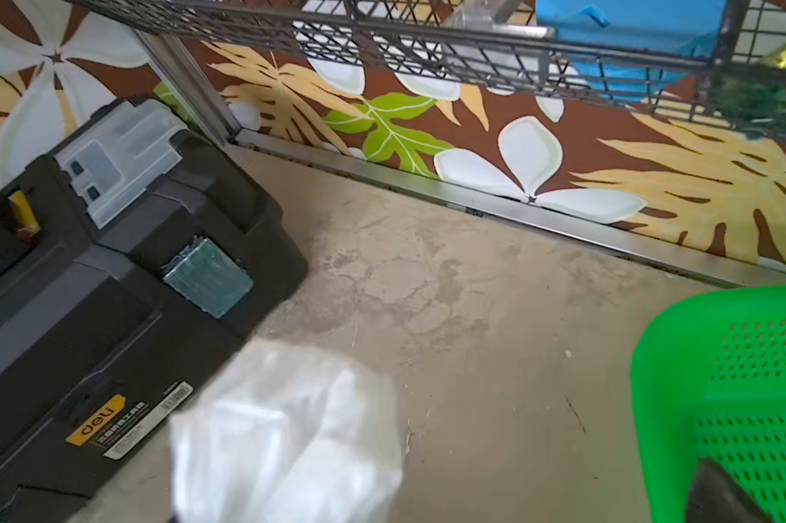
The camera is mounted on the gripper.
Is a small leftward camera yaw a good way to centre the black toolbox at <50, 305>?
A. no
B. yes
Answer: B
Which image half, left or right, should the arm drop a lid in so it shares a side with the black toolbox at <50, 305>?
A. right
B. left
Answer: B
